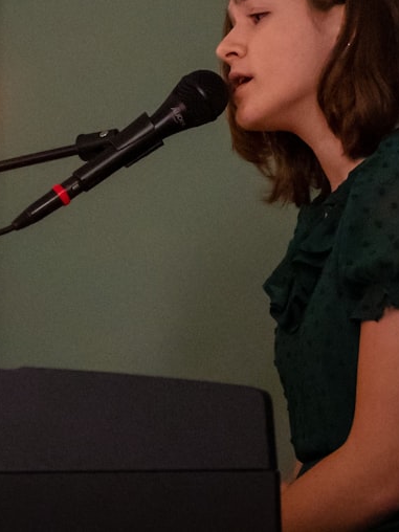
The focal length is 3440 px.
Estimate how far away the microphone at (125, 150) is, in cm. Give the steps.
Opposite edges: (17, 230), (210, 70)
True span across the line of sight ≈ 21.0 cm
Apparent span = sqrt((210 - 17)^2 + (230 - 70)^2) = 251 px
Distance from the camera = focal length * true span / apparent span = 3440 * 21.0 / 251 = 287.8 cm
